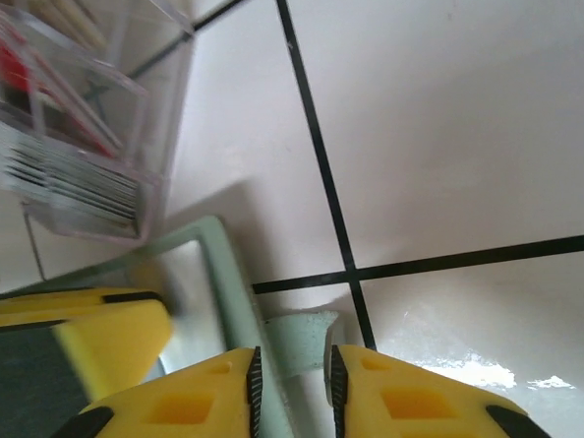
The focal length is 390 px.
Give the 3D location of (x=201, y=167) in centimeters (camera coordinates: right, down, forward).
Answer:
(-3.6, -2.0, 15.2)

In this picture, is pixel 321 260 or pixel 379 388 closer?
pixel 379 388

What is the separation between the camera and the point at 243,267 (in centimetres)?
14.9

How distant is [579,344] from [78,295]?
16.9 centimetres

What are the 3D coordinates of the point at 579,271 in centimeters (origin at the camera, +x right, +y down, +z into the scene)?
(7.1, 1.3, 9.5)

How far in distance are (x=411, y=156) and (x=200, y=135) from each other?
81 mm

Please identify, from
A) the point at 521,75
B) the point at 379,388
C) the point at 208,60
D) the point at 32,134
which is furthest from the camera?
the point at 208,60

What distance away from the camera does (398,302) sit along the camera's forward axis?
0.12m

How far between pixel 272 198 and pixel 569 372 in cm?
9.9

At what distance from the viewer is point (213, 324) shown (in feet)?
0.50

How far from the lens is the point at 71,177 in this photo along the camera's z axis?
0.442 ft

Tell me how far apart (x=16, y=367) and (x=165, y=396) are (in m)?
0.07

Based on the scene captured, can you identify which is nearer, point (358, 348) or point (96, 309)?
point (358, 348)

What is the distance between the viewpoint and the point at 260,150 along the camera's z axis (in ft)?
0.45

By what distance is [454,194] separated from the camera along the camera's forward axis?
0.11m

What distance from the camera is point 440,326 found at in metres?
0.11

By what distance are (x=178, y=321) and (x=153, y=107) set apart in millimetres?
91

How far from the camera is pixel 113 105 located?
173 millimetres

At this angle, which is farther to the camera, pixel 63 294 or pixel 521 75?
pixel 63 294

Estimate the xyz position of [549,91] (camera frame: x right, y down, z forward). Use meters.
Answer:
(0.061, -0.030, 0.093)

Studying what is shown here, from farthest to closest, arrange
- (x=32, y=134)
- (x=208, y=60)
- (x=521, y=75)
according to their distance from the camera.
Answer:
1. (x=208, y=60)
2. (x=32, y=134)
3. (x=521, y=75)

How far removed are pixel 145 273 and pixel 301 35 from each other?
0.12 meters

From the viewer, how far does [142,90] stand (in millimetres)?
163
